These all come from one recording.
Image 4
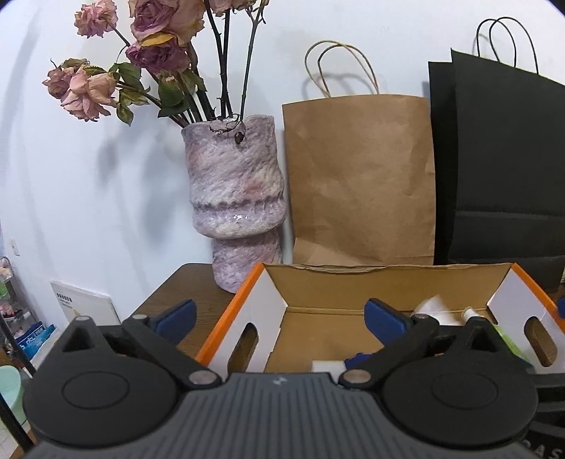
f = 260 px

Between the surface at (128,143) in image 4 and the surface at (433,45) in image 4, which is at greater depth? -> The surface at (128,143) in image 4
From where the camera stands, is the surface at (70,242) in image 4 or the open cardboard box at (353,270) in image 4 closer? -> The open cardboard box at (353,270) in image 4
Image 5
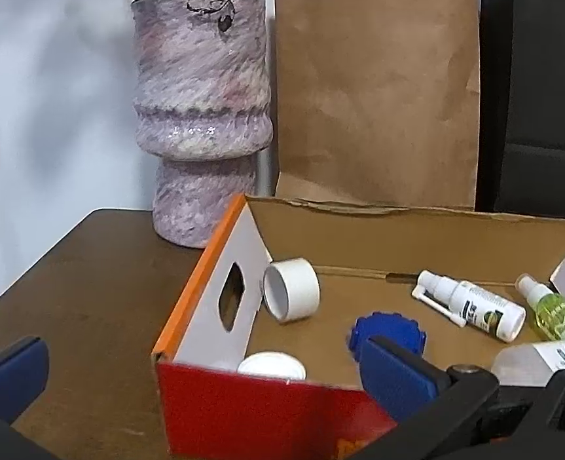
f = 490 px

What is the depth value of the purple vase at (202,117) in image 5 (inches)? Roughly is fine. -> Around 16in
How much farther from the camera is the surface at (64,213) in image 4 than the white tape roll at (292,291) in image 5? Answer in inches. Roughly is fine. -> 9in
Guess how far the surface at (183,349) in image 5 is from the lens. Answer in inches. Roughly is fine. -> Around 9in
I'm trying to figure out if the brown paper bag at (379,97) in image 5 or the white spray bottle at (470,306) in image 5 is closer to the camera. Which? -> The white spray bottle
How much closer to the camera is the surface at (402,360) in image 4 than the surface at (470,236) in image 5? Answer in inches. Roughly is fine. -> 14in
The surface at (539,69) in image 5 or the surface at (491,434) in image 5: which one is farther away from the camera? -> The surface at (539,69) in image 5
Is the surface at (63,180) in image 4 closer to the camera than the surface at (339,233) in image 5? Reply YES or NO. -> NO
